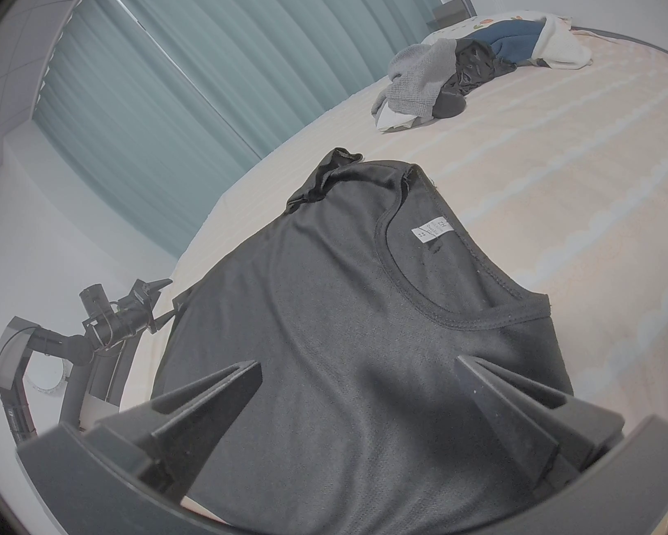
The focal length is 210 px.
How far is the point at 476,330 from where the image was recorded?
0.106 metres

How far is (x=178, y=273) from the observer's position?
79.3 centimetres

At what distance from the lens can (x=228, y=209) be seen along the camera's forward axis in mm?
823

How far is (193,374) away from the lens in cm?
26.7

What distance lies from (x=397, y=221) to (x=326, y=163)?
7.11 inches

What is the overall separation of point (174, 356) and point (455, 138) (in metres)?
0.601

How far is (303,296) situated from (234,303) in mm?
144

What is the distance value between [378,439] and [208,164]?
1.927m

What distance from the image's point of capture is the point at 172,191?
1587 mm

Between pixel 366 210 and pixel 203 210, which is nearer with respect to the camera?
pixel 366 210

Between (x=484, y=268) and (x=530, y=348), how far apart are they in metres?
0.064

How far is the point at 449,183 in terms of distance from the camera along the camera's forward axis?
191 millimetres

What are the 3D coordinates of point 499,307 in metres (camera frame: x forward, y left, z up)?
(0.103, -0.097, -0.025)

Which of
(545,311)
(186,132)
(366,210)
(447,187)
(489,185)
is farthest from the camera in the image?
(186,132)

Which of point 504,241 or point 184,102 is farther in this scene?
point 184,102

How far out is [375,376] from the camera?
0.130 meters

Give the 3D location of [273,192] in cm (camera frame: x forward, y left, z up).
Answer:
(53.6, 16.3, 19.7)

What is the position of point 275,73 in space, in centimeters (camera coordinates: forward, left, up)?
(103.6, 40.2, 123.1)

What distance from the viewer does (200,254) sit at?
26.81 inches

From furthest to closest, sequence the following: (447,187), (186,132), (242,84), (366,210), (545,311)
(186,132) > (242,84) > (366,210) > (447,187) > (545,311)

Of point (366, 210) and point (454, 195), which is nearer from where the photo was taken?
point (454, 195)

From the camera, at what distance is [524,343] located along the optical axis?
3.40 inches

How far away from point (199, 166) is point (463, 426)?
2.008m
